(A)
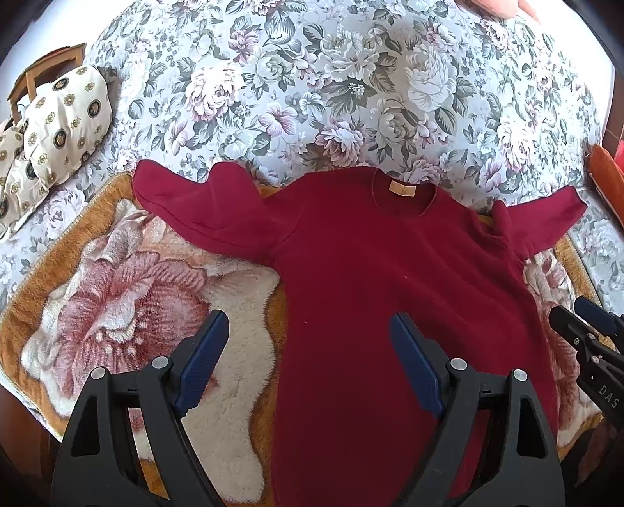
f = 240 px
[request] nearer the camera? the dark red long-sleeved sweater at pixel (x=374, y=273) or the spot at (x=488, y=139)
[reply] Between the dark red long-sleeved sweater at pixel (x=374, y=273) and the spot at (x=488, y=139), the one that comes first in depth is the dark red long-sleeved sweater at pixel (x=374, y=273).
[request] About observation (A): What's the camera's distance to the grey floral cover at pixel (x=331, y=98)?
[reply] The picture puts the grey floral cover at pixel (x=331, y=98) at a depth of 0.332 meters.
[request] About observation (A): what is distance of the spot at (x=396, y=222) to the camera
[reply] Judging by eye, the spot at (x=396, y=222) is 0.332 meters from the camera.
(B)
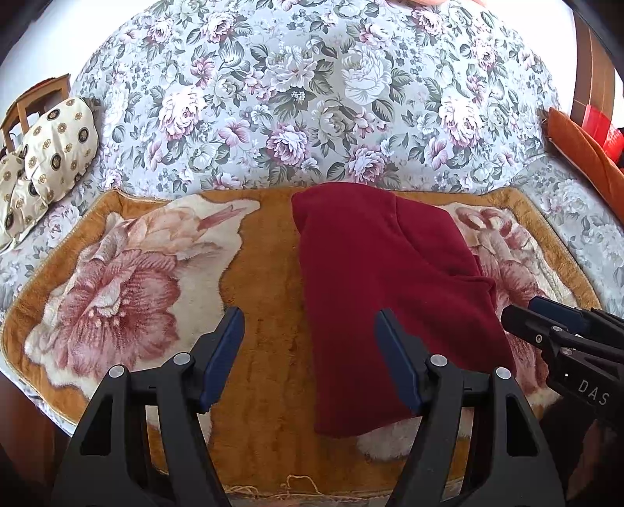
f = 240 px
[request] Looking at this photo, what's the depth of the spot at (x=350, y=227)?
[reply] Measured from the camera, the spot at (x=350, y=227) is 0.233 meters away.
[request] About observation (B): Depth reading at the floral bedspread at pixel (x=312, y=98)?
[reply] Seen from the camera, the floral bedspread at pixel (x=312, y=98) lies at a depth of 0.386 meters.
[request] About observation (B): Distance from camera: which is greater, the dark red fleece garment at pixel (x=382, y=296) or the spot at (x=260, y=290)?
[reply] Of the pair the dark red fleece garment at pixel (x=382, y=296) and the spot at (x=260, y=290), the one farther out is the spot at (x=260, y=290).
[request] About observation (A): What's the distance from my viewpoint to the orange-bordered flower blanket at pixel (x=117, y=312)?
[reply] The estimated depth of the orange-bordered flower blanket at pixel (x=117, y=312) from the camera is 0.202 meters.
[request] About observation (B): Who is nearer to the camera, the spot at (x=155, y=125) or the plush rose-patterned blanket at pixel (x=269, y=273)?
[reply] The nearer to the camera, of the spot at (x=155, y=125) and the plush rose-patterned blanket at pixel (x=269, y=273), is the plush rose-patterned blanket at pixel (x=269, y=273).
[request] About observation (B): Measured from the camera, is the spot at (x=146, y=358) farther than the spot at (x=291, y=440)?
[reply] Yes
